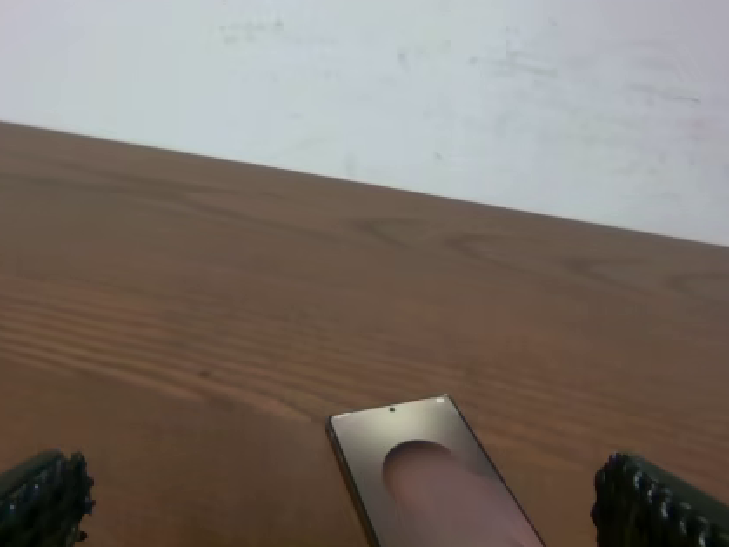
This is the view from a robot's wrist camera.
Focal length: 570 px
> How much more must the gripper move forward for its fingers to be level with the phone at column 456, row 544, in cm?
Still 10.7 centimetres.
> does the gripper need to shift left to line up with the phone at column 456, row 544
no
